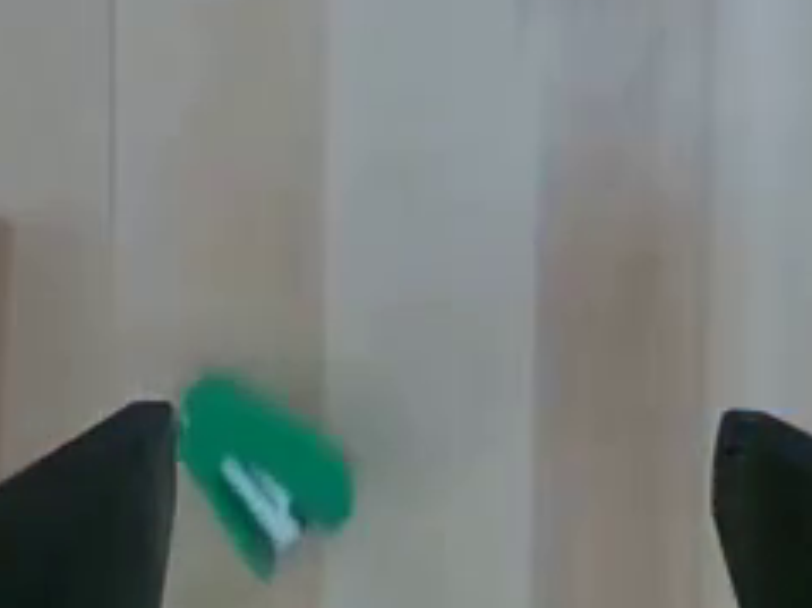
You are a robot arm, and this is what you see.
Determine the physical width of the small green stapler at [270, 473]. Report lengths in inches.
1.0 inches.
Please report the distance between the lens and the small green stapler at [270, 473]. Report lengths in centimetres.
21.2 centimetres.
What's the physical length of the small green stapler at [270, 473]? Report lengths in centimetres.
3.8 centimetres.
